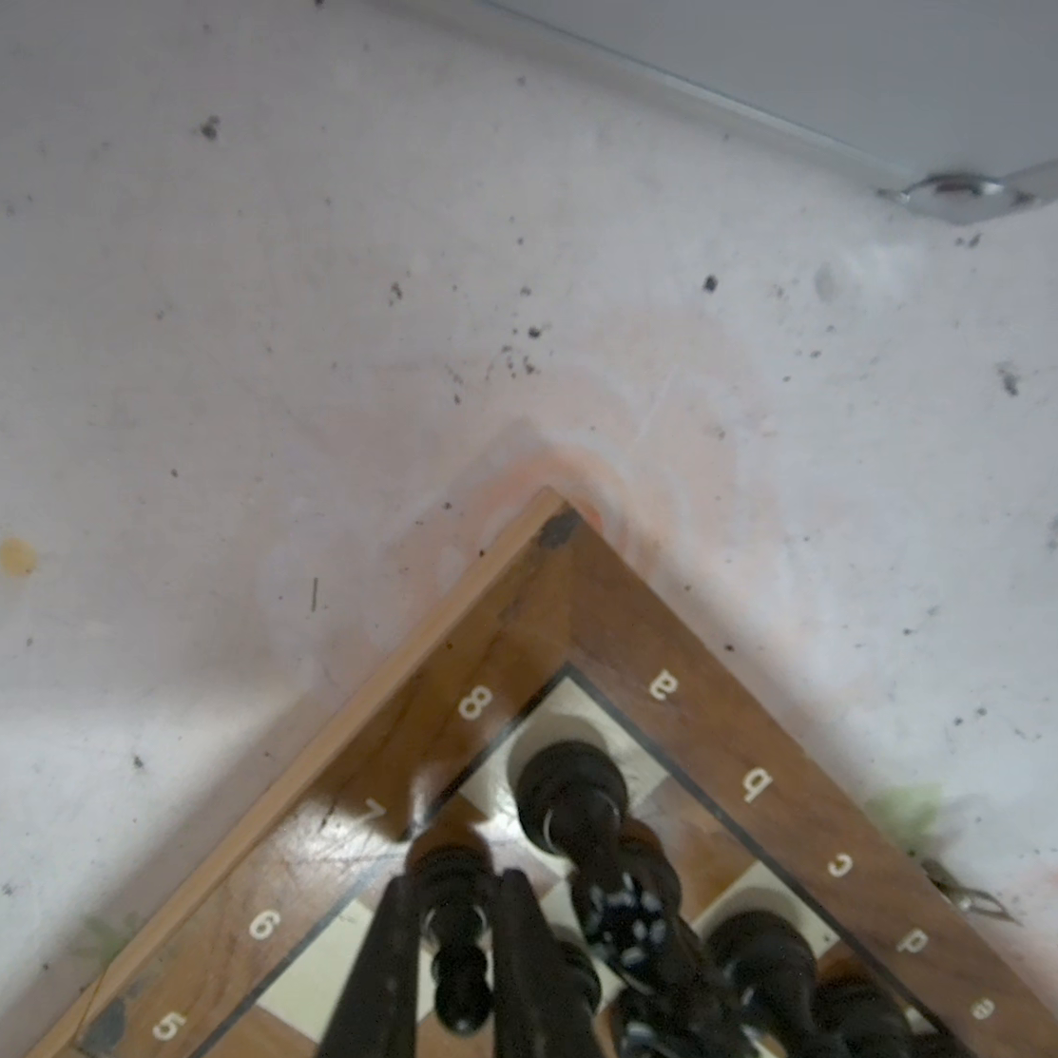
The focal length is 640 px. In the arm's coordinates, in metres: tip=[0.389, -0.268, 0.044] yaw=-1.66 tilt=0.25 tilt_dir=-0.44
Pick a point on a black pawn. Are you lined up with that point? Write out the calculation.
Black pawn: pixel (460, 948)
Where the gripper would land: (455, 918)
Offset right in the image ≈ 0.001 m
Offset up in the image ≈ -0.003 m
Image right, in the arm's axes = (cos(yaw), sin(yaw)) = (cos(-1.66), sin(-1.66)) = (-0.089, -0.996)
Image up, in the arm's axes = (-sin(yaw), cos(yaw)) = (0.996, -0.089)
Move = offset right · image right + offset up · image up = 0.001 · (-0.089, -0.996) + (-0.003) · (0.996, -0.089) = (-0.003, -0.001) m
Goal = tip + move = (0.389, -0.268) + (-0.003, -0.001) = (0.386, -0.269) m
Length of the move = √((-0.003)² + (-0.001)²) = 0.003 m
Lined up (within 0.02 m)? 0.003 < 0.02, so yes
